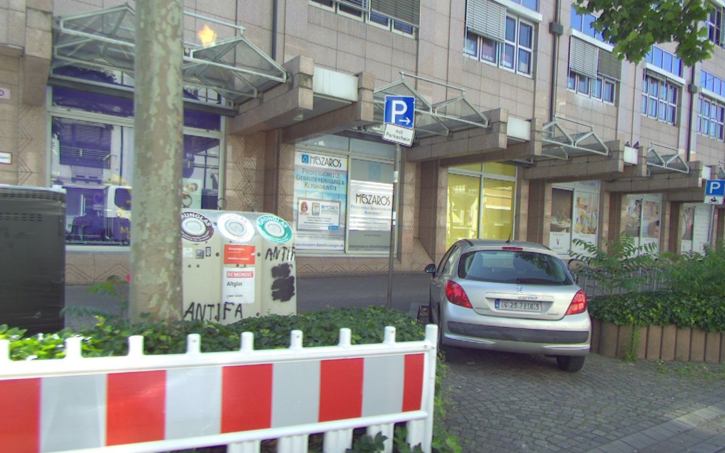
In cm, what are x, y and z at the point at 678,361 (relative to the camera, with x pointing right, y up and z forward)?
(400, -166, 643)

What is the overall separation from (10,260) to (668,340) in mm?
7818

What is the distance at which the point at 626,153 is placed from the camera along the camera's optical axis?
51.6ft

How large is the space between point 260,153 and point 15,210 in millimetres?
8480

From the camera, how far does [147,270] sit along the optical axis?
2581 mm

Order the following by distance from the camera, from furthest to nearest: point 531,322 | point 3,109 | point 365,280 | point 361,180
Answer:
point 361,180 > point 365,280 > point 3,109 > point 531,322

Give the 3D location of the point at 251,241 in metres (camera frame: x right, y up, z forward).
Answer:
(-1.32, -0.17, 5.77)

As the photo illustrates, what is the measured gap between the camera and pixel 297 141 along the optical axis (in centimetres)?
1250

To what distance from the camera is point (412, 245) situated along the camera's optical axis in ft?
50.2

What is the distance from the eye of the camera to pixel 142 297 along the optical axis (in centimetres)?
256

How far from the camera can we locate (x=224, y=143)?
11159 mm

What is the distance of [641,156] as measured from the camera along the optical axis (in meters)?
16.0

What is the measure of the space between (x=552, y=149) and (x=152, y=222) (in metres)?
16.0

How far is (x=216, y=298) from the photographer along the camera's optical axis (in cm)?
545

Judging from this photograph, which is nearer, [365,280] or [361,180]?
[365,280]

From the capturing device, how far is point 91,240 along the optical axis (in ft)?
32.5

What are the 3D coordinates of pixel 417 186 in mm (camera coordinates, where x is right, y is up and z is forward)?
(1716, 1215, 15783)

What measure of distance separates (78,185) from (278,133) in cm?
461

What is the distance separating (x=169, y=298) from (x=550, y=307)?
428 cm

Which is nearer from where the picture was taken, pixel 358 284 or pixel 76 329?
pixel 76 329

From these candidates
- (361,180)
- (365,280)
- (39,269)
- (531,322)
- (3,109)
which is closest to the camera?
(39,269)

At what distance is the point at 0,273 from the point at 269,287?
2658mm

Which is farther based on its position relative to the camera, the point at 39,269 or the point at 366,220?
the point at 366,220
